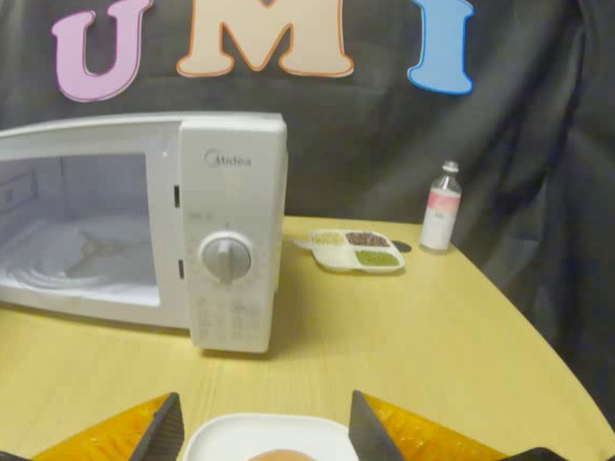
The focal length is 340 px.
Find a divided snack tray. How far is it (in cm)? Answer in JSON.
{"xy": [359, 250], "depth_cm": 56.6}
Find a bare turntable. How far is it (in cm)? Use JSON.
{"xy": [66, 256], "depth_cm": 40.2}
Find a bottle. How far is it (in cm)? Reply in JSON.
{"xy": [441, 208], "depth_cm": 56.1}
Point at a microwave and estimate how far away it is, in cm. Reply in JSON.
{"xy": [226, 218], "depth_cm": 26.6}
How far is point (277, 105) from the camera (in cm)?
61.5
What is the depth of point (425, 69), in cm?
54.0
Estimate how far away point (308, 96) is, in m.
0.60
